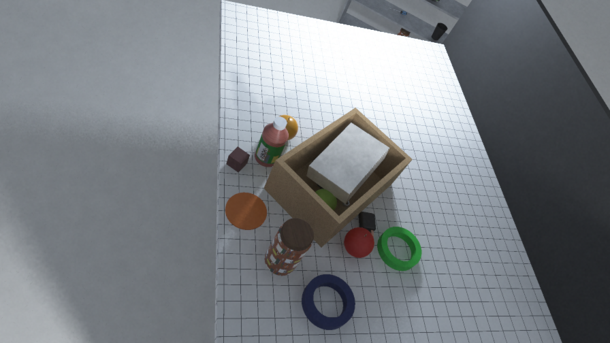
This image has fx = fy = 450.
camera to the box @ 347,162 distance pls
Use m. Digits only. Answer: 1.060
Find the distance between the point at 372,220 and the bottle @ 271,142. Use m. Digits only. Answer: 0.314
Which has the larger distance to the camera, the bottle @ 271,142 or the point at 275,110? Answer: point at 275,110
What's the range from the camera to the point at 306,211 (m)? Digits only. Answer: 1.015
